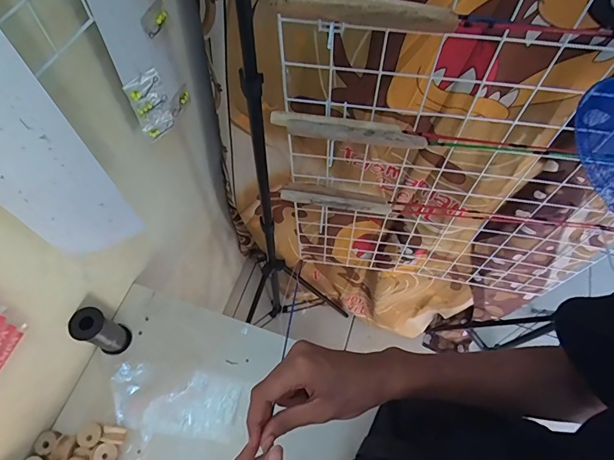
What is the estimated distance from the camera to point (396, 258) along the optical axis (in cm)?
96.8

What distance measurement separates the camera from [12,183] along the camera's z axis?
380 millimetres

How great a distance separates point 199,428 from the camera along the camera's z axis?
651 mm

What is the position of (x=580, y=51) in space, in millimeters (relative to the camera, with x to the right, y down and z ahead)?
(287, -187, 429)

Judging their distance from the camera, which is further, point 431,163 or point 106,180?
point 431,163

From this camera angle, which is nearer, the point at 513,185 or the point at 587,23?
the point at 587,23

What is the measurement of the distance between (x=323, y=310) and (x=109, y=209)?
1.025 m

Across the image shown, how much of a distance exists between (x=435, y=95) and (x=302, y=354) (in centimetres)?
43.7

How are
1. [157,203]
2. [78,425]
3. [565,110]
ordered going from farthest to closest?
[157,203] > [78,425] > [565,110]

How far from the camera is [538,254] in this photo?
0.826 meters

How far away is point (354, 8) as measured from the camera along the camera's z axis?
0.369 meters

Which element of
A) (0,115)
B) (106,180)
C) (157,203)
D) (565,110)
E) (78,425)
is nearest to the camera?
(0,115)

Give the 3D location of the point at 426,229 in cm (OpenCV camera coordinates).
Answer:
(24.1, -0.1, 82.8)

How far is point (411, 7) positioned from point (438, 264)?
676mm

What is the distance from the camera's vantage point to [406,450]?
0.454 m

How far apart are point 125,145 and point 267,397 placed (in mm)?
432

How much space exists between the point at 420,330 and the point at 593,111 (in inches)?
40.76

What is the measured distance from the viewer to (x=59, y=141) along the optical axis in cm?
37.3

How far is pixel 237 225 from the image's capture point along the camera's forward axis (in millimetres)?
1176

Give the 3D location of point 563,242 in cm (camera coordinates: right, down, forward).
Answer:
(47.9, 2.3, 76.9)

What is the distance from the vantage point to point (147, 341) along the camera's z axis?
2.296ft

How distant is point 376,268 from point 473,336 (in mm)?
534

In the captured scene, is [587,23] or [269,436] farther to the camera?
[587,23]
